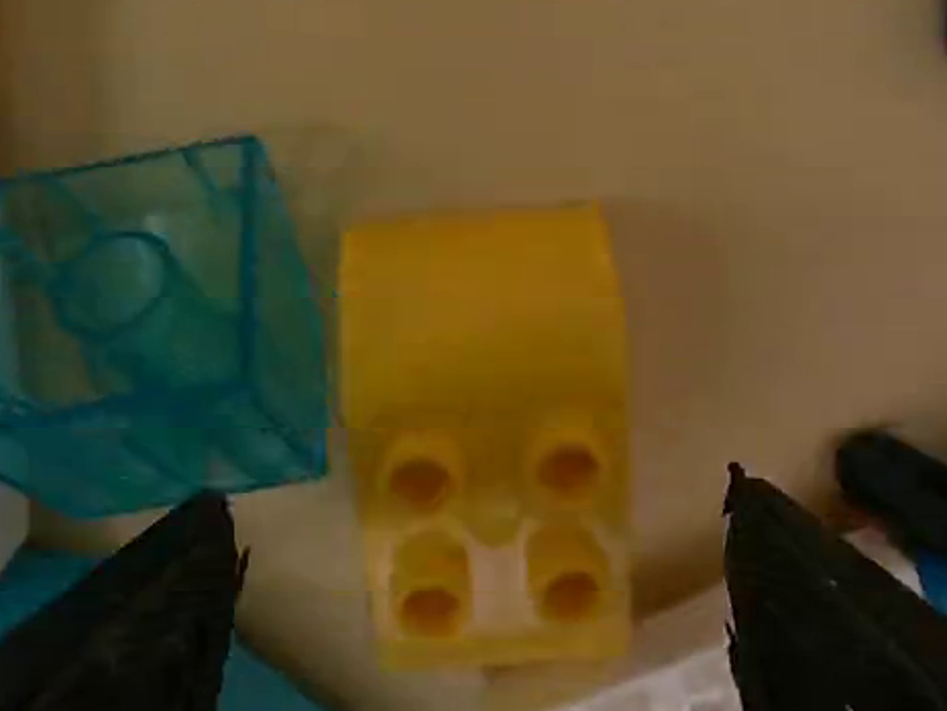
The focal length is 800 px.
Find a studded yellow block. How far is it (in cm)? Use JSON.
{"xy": [483, 324], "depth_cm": 8.9}
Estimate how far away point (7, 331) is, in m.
0.09
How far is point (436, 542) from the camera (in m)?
0.09
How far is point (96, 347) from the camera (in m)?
0.10
